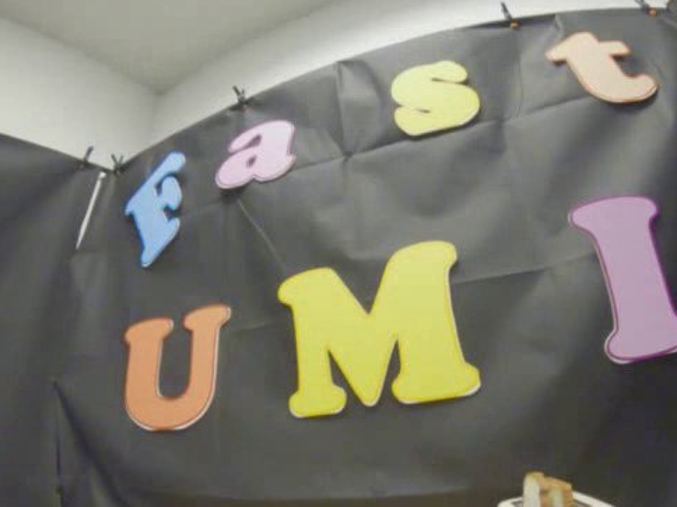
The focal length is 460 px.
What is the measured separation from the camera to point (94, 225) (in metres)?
1.483

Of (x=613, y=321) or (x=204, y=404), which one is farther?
(x=204, y=404)

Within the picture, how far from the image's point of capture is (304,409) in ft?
2.616

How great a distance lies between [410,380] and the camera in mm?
731

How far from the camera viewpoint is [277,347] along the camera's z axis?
89.1 centimetres

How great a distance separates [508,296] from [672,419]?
1.168 ft

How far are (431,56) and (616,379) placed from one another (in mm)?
983

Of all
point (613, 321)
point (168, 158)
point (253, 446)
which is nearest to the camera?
point (613, 321)

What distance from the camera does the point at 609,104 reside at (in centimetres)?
80.8

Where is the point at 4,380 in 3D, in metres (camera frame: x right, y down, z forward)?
(-0.981, 0.320, 1.029)

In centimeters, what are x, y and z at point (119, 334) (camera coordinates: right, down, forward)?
(-61.0, 21.5, 116.2)

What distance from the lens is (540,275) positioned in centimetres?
71.6

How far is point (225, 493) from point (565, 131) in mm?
1067

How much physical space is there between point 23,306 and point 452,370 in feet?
4.167

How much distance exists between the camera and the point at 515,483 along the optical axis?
58.6cm

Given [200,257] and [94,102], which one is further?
[94,102]

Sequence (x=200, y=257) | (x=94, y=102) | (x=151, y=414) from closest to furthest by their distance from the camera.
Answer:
(x=151, y=414)
(x=200, y=257)
(x=94, y=102)

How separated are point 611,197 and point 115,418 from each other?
1.228 meters

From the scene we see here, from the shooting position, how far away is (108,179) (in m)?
1.596

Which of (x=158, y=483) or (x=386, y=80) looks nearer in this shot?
(x=158, y=483)

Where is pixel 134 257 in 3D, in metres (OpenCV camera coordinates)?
(-0.596, -0.021, 1.277)

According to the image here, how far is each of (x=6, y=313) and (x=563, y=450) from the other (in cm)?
148.7

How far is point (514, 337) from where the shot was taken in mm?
689
